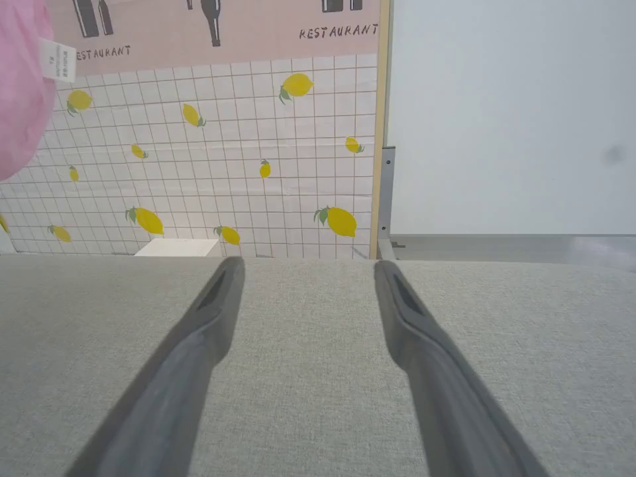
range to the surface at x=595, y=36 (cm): 81
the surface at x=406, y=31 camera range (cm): 83
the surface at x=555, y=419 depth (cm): 22
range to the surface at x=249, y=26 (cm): 72
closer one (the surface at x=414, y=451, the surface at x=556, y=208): surface at x=414, y=451
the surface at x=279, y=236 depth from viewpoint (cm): 94
